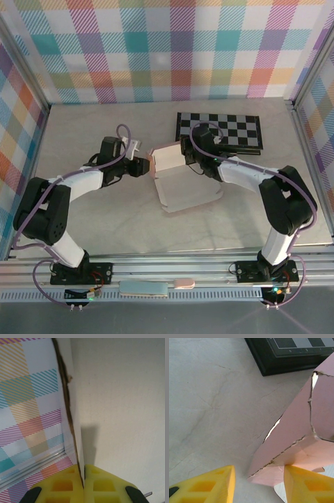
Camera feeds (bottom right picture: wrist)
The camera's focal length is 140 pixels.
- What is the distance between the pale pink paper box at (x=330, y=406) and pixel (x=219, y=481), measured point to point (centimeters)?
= 6.7
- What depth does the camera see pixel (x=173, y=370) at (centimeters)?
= 17.5
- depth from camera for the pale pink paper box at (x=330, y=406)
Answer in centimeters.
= 6.5
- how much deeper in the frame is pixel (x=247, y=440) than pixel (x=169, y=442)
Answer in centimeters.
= 3.1
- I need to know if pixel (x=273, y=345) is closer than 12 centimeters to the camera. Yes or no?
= No.
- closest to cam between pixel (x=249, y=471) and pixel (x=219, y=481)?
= pixel (x=219, y=481)
